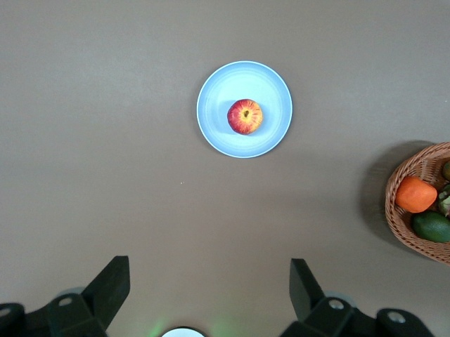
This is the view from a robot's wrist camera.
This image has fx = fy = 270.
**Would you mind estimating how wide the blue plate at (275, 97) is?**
approximately 19.9 cm

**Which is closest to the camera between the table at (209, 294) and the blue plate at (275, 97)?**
the blue plate

